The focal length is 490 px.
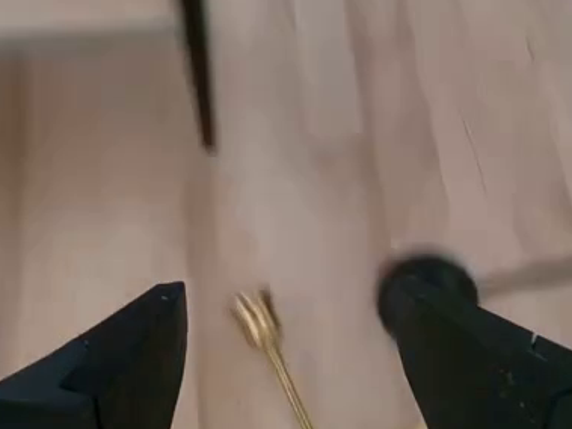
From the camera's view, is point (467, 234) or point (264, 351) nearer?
point (264, 351)

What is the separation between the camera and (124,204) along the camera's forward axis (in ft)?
1.086

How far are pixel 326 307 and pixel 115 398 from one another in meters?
0.274

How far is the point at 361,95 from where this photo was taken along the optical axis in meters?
0.375

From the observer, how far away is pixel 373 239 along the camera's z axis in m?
0.345

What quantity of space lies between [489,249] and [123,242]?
0.835 feet

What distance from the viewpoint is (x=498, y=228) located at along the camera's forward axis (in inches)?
14.11

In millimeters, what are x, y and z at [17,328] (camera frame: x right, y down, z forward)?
(-173, 73, 301)

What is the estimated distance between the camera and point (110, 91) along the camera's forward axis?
0.353 metres

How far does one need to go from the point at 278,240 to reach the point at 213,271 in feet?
0.160

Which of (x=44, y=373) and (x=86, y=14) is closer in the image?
(x=44, y=373)

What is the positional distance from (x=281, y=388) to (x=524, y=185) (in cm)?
22.9

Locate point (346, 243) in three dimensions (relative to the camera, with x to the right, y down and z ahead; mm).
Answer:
(41, 20, 342)

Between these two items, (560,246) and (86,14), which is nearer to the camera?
(86,14)

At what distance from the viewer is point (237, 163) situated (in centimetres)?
34.9

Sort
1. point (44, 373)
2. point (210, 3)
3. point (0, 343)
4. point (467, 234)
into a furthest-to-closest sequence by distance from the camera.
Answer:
point (210, 3)
point (467, 234)
point (0, 343)
point (44, 373)

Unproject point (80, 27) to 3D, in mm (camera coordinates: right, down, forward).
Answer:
(-88, -80, 202)

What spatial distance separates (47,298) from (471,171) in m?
0.310

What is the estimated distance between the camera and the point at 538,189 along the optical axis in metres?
0.371

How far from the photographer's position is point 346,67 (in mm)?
381

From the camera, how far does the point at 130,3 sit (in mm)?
207

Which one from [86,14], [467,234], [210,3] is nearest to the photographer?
[86,14]

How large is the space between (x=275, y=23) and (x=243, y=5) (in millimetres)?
30
